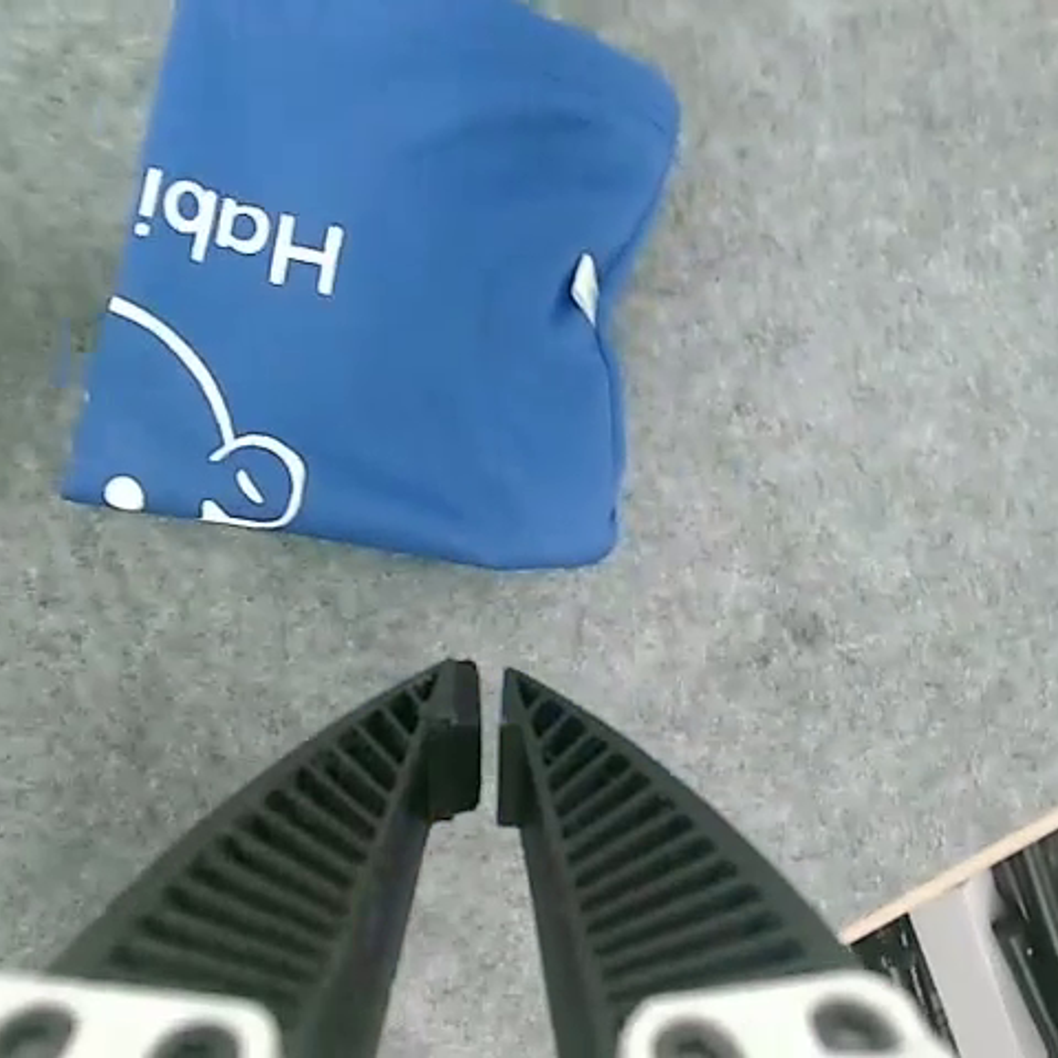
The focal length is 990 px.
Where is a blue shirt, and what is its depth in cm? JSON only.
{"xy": [393, 210], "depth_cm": 28.2}
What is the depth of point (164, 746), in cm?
28.2
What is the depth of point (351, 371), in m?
0.28
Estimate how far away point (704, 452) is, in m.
0.33
